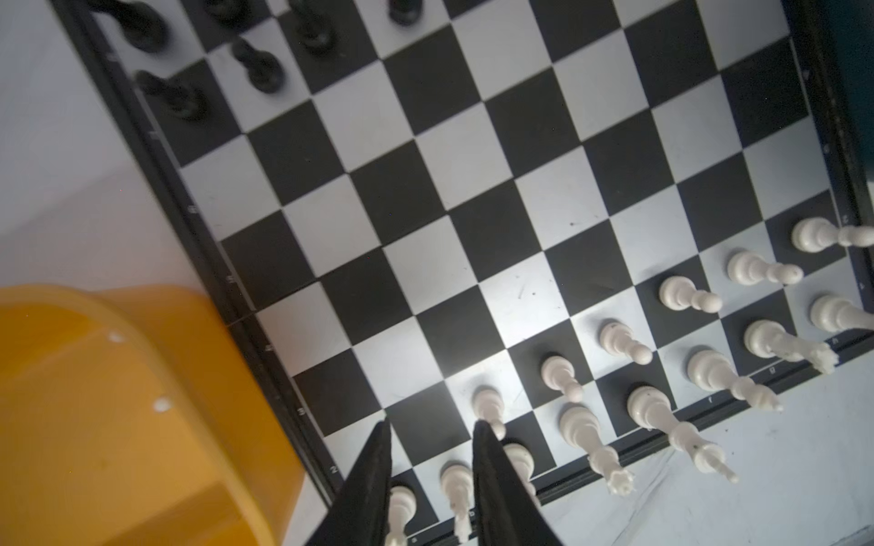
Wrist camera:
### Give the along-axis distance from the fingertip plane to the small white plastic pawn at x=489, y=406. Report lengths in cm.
4.7

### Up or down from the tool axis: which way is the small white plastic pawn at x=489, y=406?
down

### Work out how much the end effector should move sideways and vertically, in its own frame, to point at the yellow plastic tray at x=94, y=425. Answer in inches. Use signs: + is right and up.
-7.6, -2.7

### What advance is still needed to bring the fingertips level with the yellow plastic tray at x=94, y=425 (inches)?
2.4

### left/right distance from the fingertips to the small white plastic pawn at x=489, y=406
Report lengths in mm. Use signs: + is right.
+30

